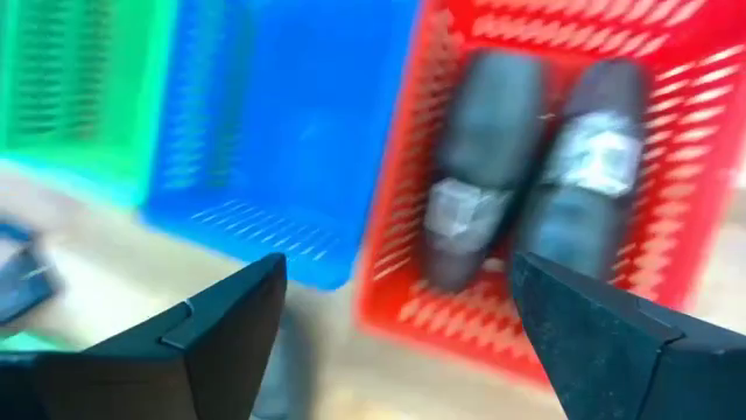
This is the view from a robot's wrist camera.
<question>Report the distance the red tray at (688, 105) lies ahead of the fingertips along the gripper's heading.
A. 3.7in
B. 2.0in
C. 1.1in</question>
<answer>B</answer>
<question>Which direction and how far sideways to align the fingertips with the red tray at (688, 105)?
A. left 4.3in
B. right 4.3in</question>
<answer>B</answer>
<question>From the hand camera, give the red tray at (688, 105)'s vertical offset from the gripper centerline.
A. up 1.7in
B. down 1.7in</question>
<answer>A</answer>
